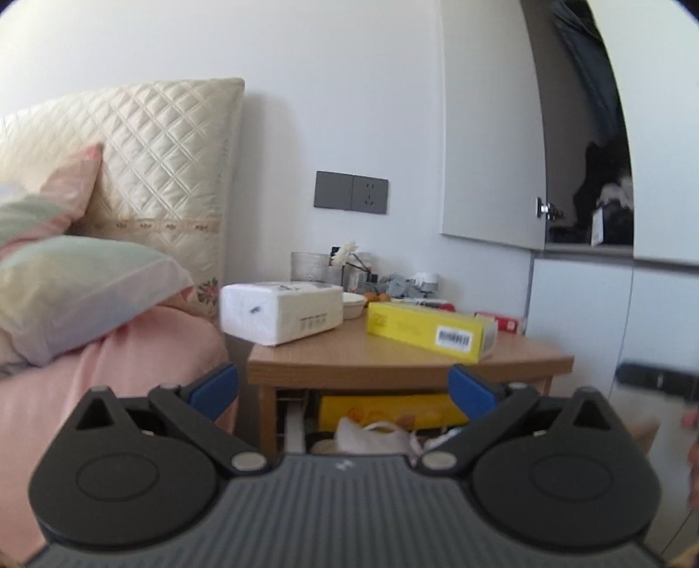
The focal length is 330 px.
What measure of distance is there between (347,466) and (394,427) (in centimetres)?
32.9

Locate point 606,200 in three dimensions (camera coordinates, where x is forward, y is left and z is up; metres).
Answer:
(0.681, -0.746, 0.257)

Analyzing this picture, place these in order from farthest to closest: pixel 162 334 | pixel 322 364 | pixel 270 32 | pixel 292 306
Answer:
pixel 270 32
pixel 162 334
pixel 292 306
pixel 322 364

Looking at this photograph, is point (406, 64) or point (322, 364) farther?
point (406, 64)

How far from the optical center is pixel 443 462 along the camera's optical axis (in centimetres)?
5.8

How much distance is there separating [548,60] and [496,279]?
835 mm

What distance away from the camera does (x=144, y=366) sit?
0.287m

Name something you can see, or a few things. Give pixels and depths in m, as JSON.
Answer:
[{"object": "white tissue pack", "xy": [282, 313], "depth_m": 0.325}, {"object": "open drawer", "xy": [371, 420], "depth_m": 0.361}, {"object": "yellow box", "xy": [430, 330], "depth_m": 0.363}, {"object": "white wardrobe", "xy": [612, 328], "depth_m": 0.552}, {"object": "wooden nightstand", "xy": [393, 363], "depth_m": 0.311}]

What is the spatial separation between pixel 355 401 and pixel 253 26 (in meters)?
0.908

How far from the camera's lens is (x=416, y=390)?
1.250 ft

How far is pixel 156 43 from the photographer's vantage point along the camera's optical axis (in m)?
0.568

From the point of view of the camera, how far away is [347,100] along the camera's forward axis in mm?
703

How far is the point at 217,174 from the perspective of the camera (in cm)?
57.1

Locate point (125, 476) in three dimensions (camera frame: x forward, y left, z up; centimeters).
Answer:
(4.5, 4.4, -3.7)

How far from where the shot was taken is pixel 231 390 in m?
0.122

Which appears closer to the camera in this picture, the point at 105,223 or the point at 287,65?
the point at 105,223

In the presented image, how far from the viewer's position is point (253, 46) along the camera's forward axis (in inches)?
24.92

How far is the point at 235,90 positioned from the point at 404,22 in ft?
1.807
